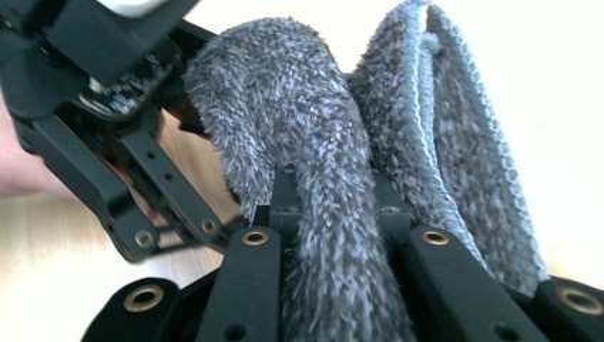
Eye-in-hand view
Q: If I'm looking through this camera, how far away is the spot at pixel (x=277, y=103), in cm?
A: 11.9cm
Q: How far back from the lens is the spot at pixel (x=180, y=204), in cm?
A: 11.4cm
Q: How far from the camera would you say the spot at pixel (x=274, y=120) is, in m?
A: 0.117m
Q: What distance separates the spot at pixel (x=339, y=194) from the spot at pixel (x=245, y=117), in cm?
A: 5.5cm
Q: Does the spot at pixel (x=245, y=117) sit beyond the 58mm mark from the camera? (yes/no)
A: yes
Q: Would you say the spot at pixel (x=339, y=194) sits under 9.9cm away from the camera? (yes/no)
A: yes
